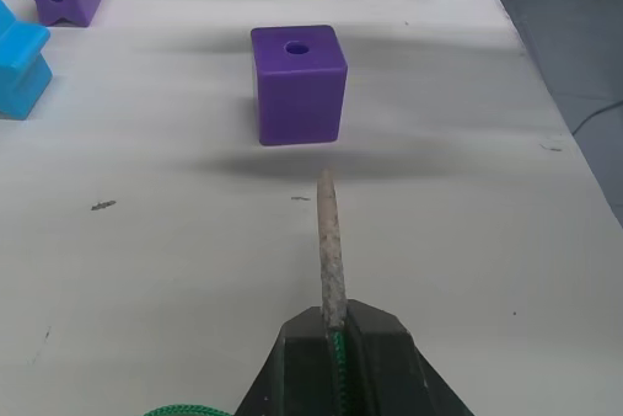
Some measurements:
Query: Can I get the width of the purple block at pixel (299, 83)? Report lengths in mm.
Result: 29 mm
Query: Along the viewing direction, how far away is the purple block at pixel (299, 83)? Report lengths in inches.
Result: 6.2 in
